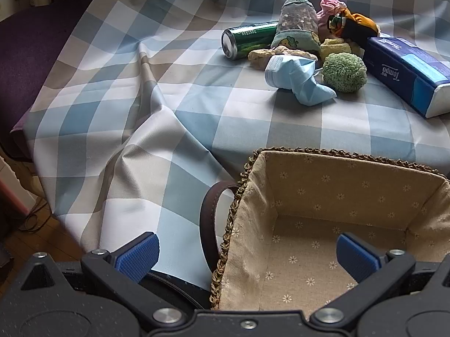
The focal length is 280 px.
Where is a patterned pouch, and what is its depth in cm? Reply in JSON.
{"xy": [297, 27], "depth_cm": 40.7}
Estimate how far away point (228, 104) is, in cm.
36.2
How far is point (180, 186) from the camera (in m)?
0.278
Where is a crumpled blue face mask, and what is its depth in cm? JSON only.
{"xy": [298, 80], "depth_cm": 32.6}
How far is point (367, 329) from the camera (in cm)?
5.1
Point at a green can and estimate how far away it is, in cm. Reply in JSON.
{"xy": [247, 40], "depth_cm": 42.5}
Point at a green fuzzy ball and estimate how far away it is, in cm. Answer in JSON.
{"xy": [344, 71], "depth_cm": 34.6}
